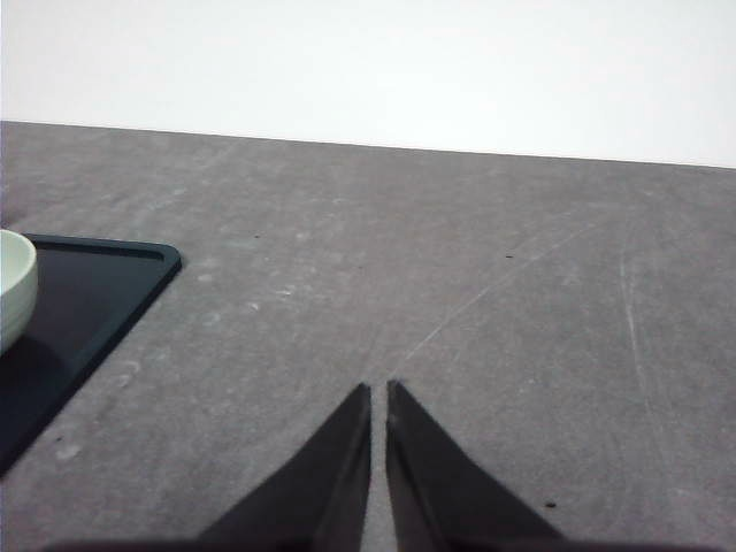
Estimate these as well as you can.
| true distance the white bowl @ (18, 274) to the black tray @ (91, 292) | 58 mm |
